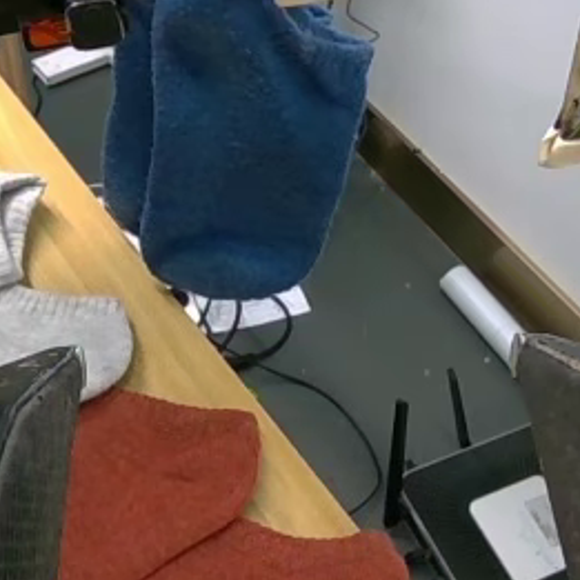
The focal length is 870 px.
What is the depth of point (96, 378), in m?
0.35
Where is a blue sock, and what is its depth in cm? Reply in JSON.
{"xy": [258, 81], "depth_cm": 34.1}
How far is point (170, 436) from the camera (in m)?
0.35
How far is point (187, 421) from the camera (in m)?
0.35
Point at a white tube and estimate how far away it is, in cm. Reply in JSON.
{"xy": [461, 285], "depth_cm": 123.0}
